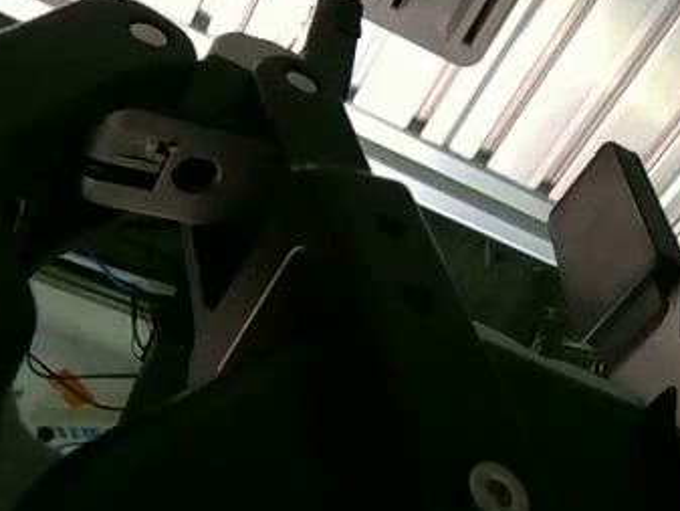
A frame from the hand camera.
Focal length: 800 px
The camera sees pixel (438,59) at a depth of 386 millimeters.
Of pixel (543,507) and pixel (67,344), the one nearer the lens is pixel (543,507).
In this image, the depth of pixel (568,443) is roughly 82 millimeters.
